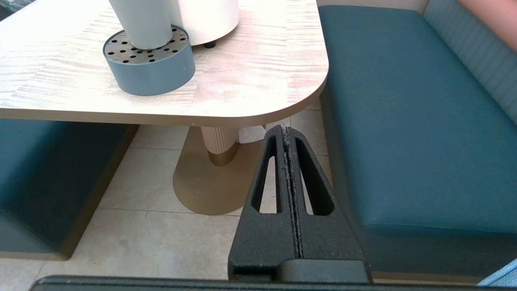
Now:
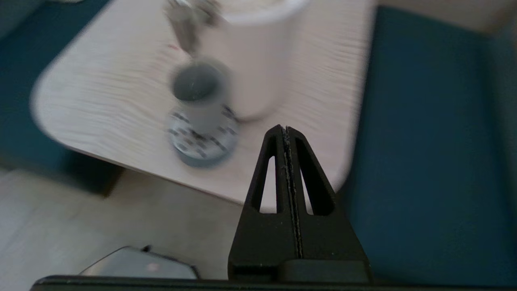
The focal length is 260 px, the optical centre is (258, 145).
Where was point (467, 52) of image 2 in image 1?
[415, 19]
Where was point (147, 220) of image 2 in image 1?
[125, 265]
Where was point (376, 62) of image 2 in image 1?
[335, 41]
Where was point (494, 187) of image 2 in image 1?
[495, 114]
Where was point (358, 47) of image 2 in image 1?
out of view
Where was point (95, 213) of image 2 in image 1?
[58, 273]
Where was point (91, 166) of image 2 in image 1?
[44, 202]
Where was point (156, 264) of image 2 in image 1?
out of view
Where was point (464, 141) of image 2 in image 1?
[446, 82]
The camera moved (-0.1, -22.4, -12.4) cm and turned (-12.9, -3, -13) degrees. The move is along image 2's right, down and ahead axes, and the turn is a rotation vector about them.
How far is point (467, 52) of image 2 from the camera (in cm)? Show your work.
Same point in image 1: (415, 19)
Lens distortion: small
With the camera's turn undone = (415, 19) rotated by (12.9, 3, 13) degrees = (494, -20)
Shift in y = -20 − 52 = -72 px
Pixels from centre = -20 − 145 = -165 px
Depth = (focal length × move down − pixels from centre × move ahead) / shift = (260 × (-22.4) − (-165) × (-12.4)) / (-72) = (-5824 − 2046) / (-72) = -7870 / (-72) = 109.3 cm
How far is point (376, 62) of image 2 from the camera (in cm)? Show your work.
Same point in image 1: (335, 41)
Lens distortion: small
With the camera's turn undone = (335, 41) rotated by (12.9, 3, 13) degrees = (392, -12)
Shift in y = -12 − 62 = -74 px
Pixels from centre = -12 − 145 = -157 px
Depth = (focal length × move down − pixels from centre × move ahead) / shift = (260 × (-22.4) − (-157) × (-12.4)) / (-74) = (-5824 − 1946.8) / (-74) = -7770.8 / (-74) = 105.0 cm
